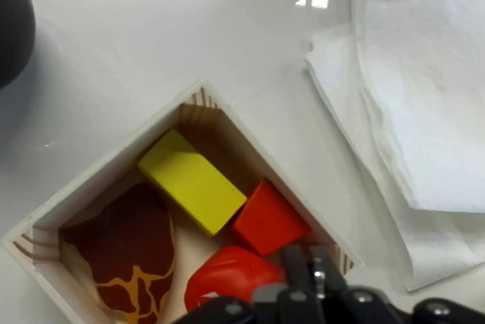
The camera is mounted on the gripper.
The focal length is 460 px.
Query: If the gripper fingers can only open to 7cm, is the yellow block at pixel [177, 168] narrow enough to fit between them? Yes or no?
Result: yes
Query: The yellow block at pixel [177, 168] is the goal: which vertical direction on screen gets the wooden box at pixel [197, 113] there?
Result: down
